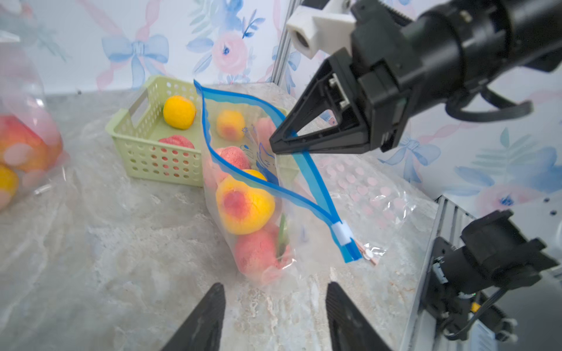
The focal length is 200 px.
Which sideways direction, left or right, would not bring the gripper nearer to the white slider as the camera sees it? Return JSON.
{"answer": "left"}
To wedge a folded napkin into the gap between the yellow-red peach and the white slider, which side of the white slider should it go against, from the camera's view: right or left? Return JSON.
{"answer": "left"}
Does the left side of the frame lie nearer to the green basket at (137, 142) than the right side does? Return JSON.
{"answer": "yes"}
